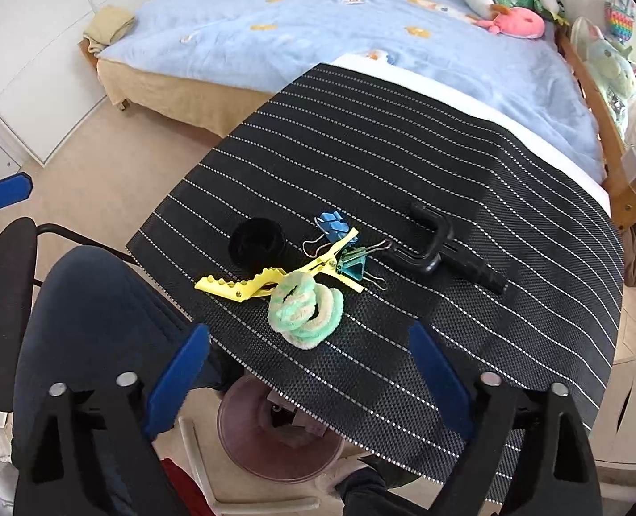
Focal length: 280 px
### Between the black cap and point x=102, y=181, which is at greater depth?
That would be point x=102, y=181.

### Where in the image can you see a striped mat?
x=419, y=148

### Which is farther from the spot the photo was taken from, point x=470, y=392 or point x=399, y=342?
It's point x=399, y=342.

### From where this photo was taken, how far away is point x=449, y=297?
Somewhere near 6.2 inches.

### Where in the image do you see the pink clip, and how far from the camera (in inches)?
The camera can't see the pink clip from here.

